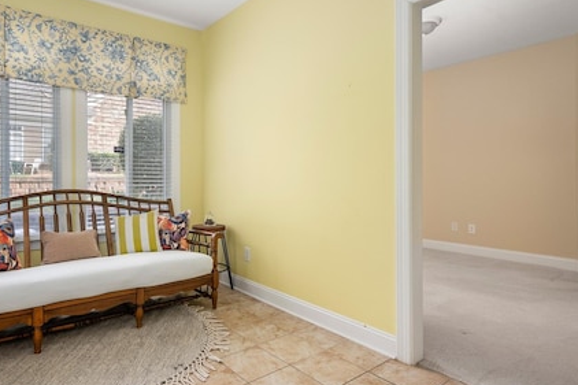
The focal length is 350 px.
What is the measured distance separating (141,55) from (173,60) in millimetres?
355

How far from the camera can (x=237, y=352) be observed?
88.9 inches

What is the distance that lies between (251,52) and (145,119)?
1.29 m

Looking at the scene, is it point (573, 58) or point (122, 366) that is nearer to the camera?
point (122, 366)

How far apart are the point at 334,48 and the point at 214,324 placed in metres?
2.24

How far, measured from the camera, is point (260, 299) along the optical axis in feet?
10.8

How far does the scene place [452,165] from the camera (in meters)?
5.79

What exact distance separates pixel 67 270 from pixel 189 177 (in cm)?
184

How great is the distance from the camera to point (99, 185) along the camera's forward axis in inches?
125

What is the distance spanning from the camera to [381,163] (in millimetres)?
2404

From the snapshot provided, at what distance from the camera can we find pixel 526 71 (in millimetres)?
5077

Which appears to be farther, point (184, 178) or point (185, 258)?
point (184, 178)

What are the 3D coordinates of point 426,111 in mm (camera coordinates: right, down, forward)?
(2085, -1278, 6005)

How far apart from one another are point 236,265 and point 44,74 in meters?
2.50

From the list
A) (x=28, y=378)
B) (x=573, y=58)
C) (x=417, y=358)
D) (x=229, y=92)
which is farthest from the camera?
(x=573, y=58)

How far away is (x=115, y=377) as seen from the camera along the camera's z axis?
1.86 metres

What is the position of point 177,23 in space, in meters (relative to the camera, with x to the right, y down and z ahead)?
(-1.24, -1.85, 3.71)

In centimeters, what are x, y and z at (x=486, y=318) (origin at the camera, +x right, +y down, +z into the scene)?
(150, 98, 308)

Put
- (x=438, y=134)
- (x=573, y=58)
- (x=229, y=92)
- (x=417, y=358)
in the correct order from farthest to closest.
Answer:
(x=438, y=134)
(x=573, y=58)
(x=229, y=92)
(x=417, y=358)

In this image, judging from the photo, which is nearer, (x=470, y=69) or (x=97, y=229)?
(x=97, y=229)

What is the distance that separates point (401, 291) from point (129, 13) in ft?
11.3

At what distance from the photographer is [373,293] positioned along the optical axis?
246 cm

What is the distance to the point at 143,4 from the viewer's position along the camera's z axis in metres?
3.26
